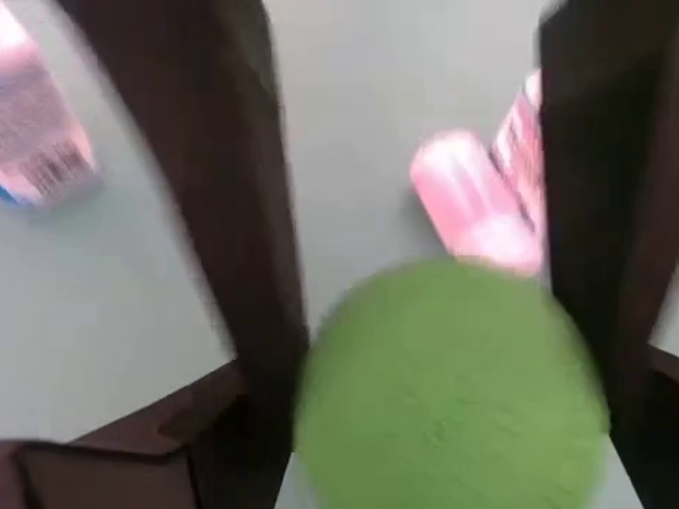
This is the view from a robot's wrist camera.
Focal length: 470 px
Input: Starting your eye at the white bottle @ (7, 125) in the image and moving it to the pink capsule-shaped bottle @ (467, 197), does your gaze move left or right?
Output: right
Input: After a horizontal flip of the picture, would the white bottle @ (7, 125) sit further to the right or left than the pink capsule-shaped bottle @ (467, 197)?
Output: right
